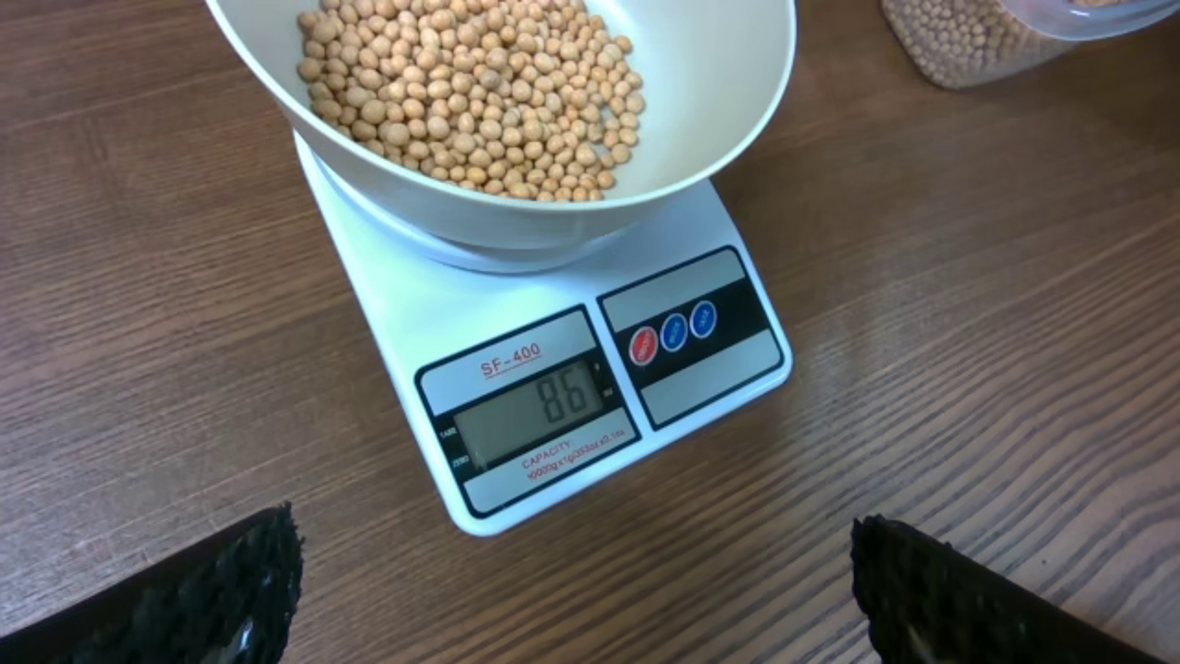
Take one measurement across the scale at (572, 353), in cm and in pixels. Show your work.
Physical size ≈ 14.9 cm
Edges: (376, 343), (715, 194)
Size in the image = √((715 - 376)² + (343 - 194)²) = 370 px
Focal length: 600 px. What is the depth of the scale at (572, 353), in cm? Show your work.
Distance from the camera = focal length × physical size / size in the image = 600 × 14.9 / 370 = 24.2 cm
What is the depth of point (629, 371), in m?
0.229
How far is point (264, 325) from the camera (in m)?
0.217
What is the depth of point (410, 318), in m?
0.209
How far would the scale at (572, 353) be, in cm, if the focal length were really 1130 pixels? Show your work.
Distance from the camera = focal length × physical size / size in the image = 1130 × 14.9 / 370 = 45.5 cm
